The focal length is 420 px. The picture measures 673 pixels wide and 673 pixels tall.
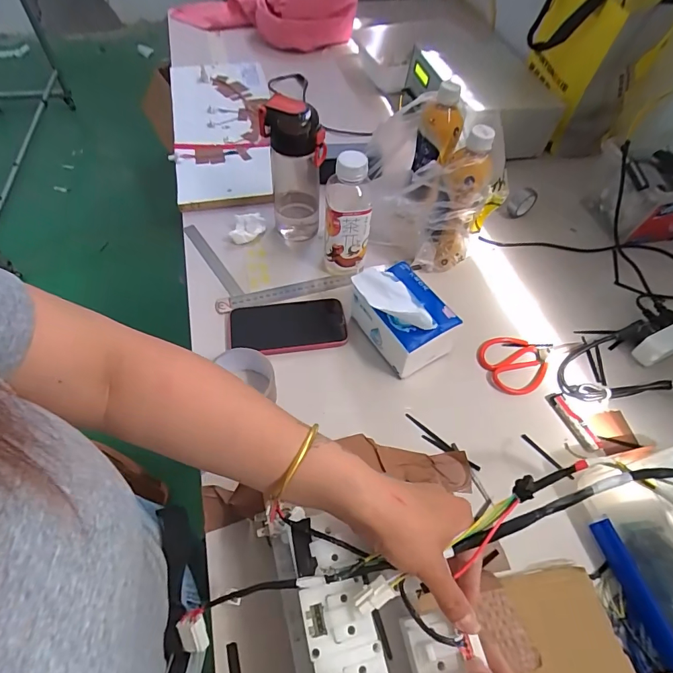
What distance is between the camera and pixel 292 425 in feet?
1.021

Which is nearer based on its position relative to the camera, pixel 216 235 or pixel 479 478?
pixel 479 478

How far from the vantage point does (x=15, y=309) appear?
0.757 feet

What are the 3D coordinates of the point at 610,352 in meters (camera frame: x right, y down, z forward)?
(0.406, 0.023, 0.615)

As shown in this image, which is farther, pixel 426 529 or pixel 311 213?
pixel 311 213

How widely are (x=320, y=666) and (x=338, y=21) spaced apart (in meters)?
1.275

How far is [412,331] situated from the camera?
511mm

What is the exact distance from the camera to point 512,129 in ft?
2.744

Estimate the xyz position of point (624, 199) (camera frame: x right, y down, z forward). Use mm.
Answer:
(494, -236, 714)

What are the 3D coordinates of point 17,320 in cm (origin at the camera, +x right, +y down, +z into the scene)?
(-17.7, -0.9, 23.1)

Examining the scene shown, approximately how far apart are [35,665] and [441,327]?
1.488 feet

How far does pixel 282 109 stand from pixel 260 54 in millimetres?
656

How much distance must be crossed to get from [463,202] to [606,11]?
1.881ft

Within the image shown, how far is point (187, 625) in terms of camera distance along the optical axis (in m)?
0.349

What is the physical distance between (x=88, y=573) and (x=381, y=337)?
40.5 cm

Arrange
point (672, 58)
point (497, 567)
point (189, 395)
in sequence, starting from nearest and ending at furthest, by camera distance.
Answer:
point (189, 395) < point (497, 567) < point (672, 58)

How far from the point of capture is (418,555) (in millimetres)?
290

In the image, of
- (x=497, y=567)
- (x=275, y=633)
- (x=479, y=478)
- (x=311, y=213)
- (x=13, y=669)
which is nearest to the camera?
(x=13, y=669)

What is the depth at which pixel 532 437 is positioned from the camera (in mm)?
522

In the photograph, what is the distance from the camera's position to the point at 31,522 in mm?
172

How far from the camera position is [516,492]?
1.118 feet

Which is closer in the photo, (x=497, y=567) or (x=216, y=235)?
(x=497, y=567)

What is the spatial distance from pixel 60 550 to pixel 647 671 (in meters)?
0.511
